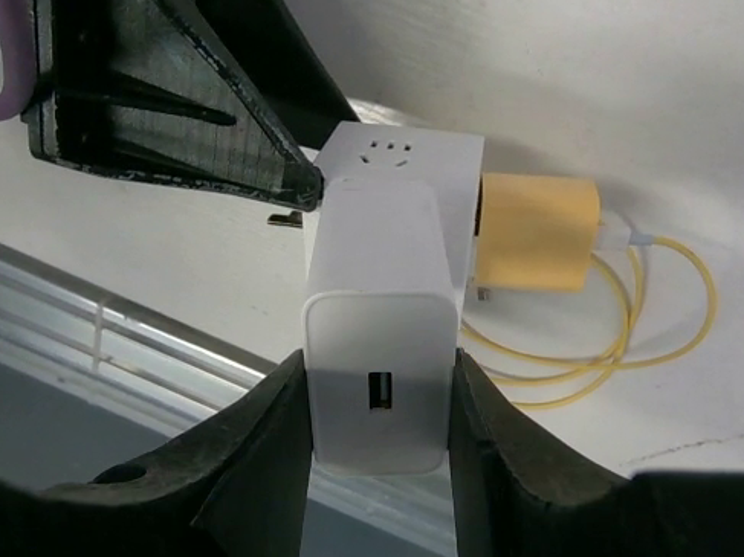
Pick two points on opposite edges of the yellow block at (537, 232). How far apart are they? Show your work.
Actual size ≈ 4.2 cm
Opposite edges: (534, 289), (541, 177)
Size in the image = √((541 - 534)² + (289 - 177)²) = 112 px
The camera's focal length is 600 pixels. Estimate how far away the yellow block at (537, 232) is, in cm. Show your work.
Depth = focal length × actual size / size in the image = 600 × 4.2 / 112 = 22.5 cm
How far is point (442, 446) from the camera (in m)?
0.137
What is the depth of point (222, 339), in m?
0.386
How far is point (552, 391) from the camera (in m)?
0.343
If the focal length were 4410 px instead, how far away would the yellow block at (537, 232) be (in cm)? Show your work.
Depth = focal length × actual size / size in the image = 4410 × 4.2 / 112 = 165.4 cm
